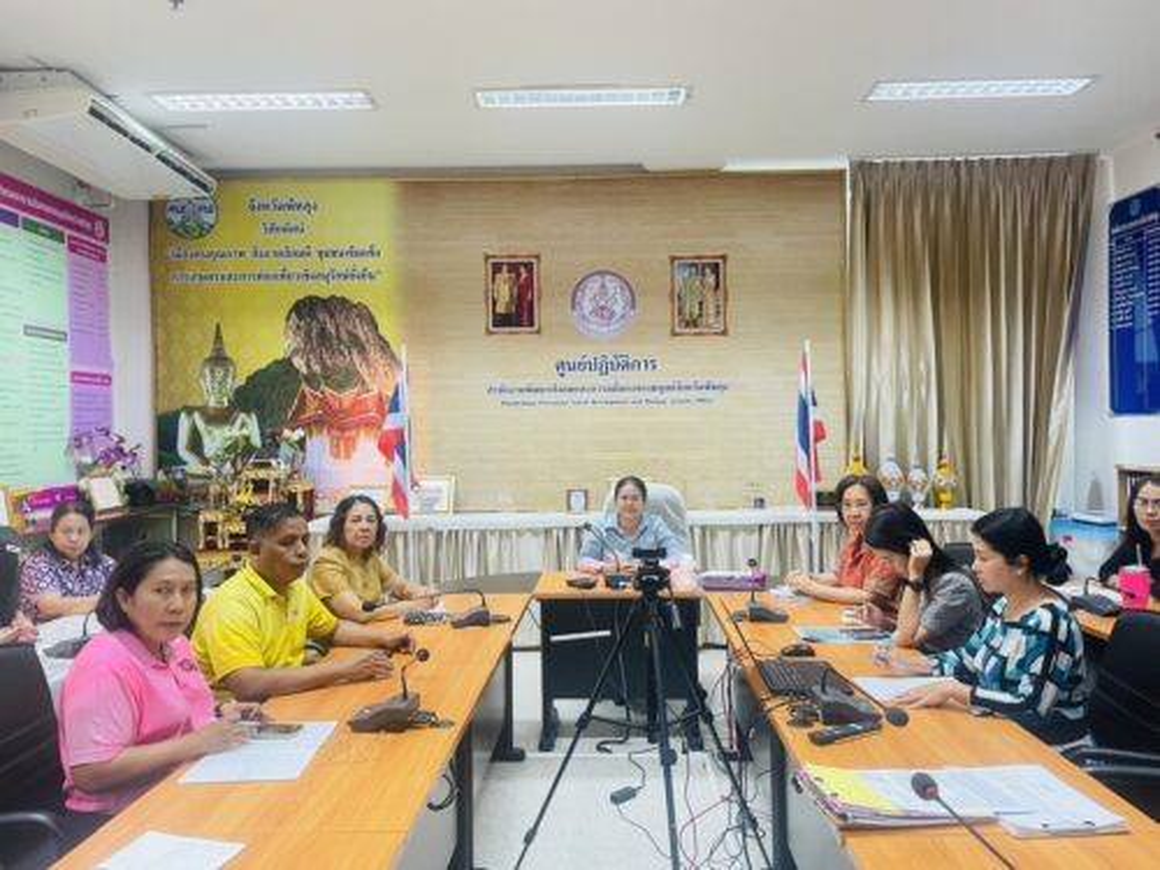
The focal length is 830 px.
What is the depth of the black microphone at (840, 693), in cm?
197.3
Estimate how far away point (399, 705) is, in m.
1.976
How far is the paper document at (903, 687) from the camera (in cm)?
226.2
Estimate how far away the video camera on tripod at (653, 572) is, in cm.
245.7
